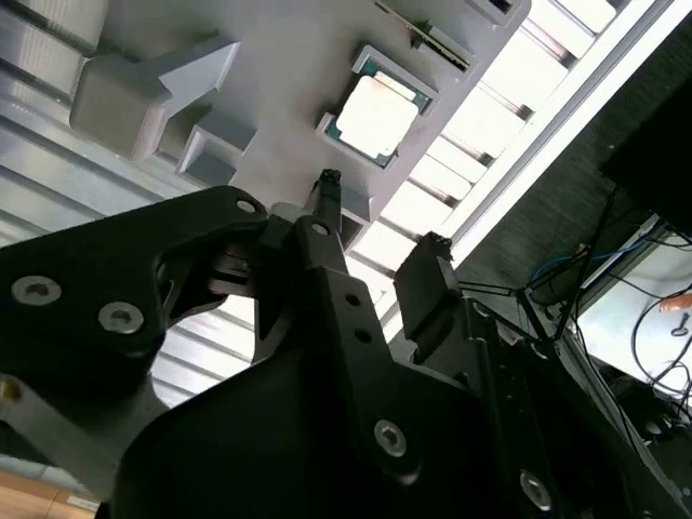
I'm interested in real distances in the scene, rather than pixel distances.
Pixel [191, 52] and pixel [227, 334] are 26.8 cm apart.
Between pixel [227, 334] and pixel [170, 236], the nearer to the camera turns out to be pixel [170, 236].
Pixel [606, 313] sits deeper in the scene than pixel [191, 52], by 107.2 cm.
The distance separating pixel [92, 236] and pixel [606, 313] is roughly 147.2 cm.
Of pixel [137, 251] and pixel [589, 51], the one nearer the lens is pixel [137, 251].
